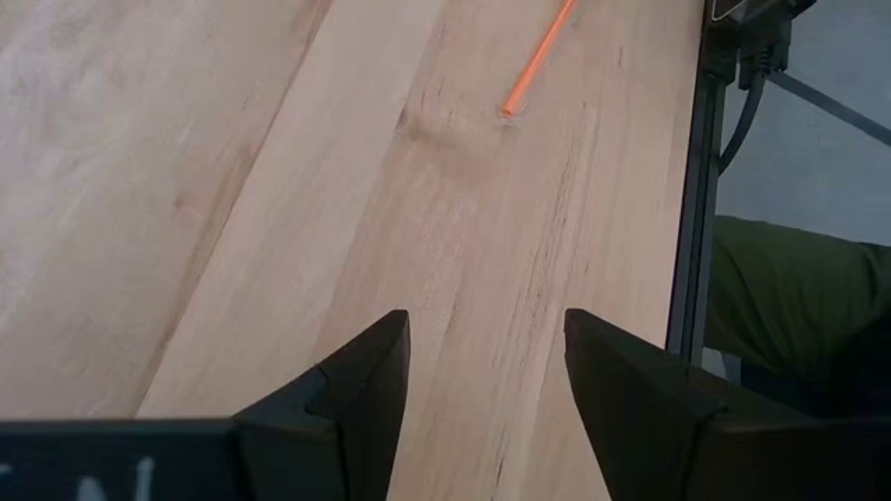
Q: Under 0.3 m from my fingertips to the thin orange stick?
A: yes
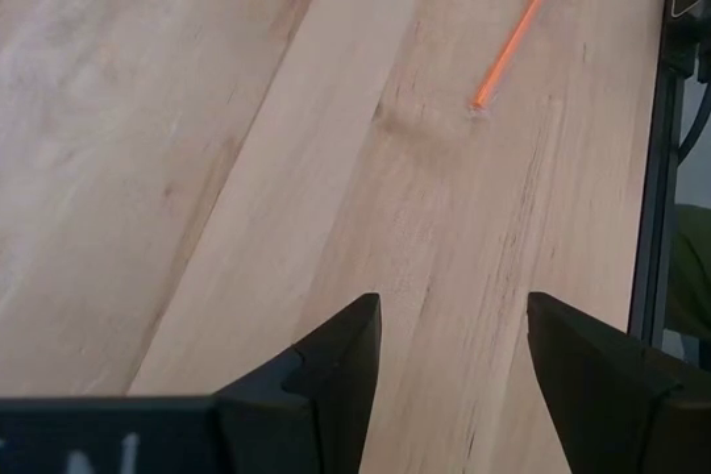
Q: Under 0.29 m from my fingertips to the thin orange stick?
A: yes
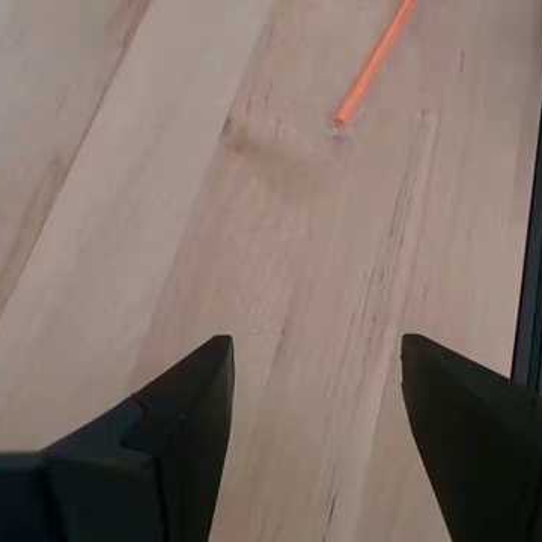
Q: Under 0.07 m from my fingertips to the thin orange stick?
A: no
